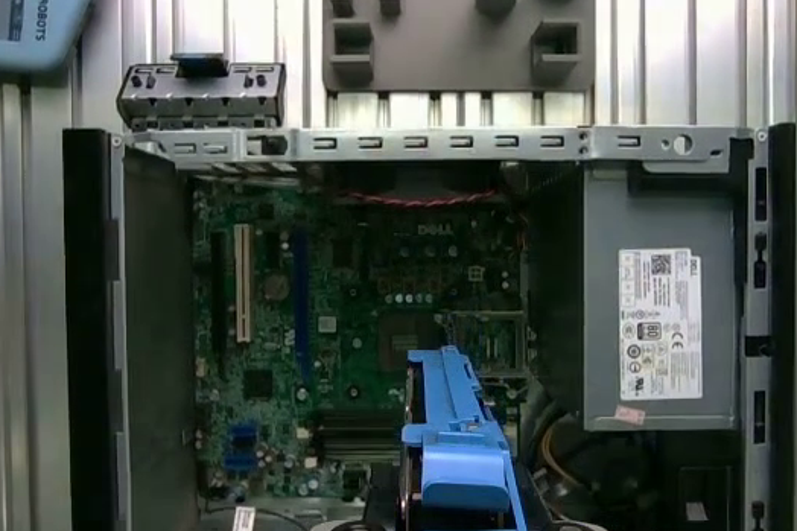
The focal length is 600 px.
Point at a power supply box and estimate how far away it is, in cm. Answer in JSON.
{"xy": [657, 300], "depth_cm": 30.8}
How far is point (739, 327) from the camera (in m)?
0.30
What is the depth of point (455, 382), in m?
0.19
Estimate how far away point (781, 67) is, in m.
0.47
